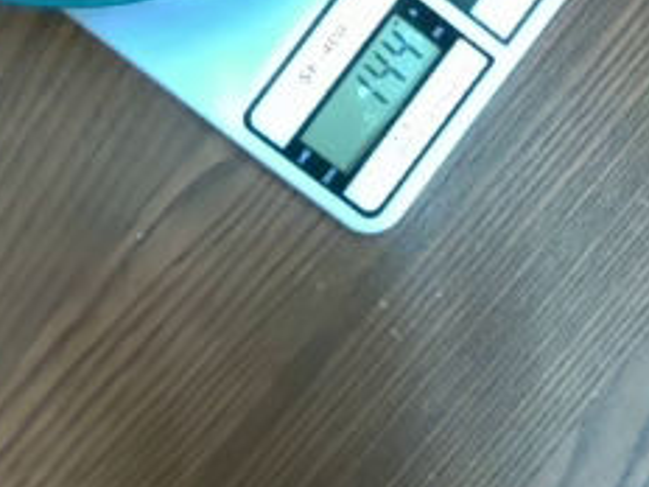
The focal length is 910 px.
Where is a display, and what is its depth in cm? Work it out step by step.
Pixel: (367, 102)
Edges: (323, 159), (419, 31)
Span in pixels = sqrt((419 - 323)**2 + (159 - 31)**2) = 160 px
Actual span ~ 5.3 cm
Distance from the camera = focal length * actual span / span in pixels = 910 * 5.3 / 160 = 30.1 cm
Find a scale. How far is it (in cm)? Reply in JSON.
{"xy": [342, 54], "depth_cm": 29.9}
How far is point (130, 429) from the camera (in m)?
0.31
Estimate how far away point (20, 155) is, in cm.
31.6
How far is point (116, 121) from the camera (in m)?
0.32
